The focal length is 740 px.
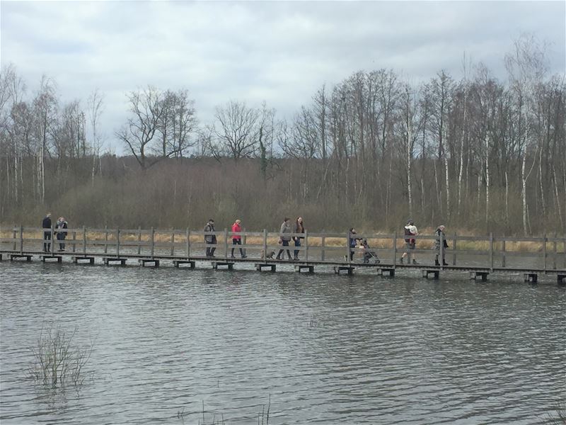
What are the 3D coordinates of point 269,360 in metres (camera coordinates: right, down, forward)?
(-0.25, 2.81, 13.98)

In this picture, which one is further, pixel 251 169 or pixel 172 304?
pixel 251 169

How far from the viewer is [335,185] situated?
62312 millimetres

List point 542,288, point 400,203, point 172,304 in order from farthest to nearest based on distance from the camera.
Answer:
1. point 400,203
2. point 542,288
3. point 172,304

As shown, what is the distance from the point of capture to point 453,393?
11.8 metres

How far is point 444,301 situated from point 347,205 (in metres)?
34.2

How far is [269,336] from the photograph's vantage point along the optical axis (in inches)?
642

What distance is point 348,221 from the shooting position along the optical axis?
176 feet

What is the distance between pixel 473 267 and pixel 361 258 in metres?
6.79

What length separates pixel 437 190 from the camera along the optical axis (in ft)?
180

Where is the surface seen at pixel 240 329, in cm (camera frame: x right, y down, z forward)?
(-100, 271, 1722)

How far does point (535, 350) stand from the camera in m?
14.9

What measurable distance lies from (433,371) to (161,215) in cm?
4748

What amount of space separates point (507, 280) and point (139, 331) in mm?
16176

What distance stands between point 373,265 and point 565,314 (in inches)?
413

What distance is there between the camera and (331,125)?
64250 millimetres

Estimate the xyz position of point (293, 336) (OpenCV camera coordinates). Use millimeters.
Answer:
(243, 2751, 16359)

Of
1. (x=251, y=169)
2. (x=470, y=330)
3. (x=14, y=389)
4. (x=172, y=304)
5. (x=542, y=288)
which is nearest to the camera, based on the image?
(x=14, y=389)

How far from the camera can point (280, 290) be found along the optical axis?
2503cm

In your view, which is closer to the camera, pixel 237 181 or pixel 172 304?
pixel 172 304

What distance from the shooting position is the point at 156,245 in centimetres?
3381

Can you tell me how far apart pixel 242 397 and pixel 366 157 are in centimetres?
5184

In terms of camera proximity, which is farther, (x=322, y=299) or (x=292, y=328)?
(x=322, y=299)
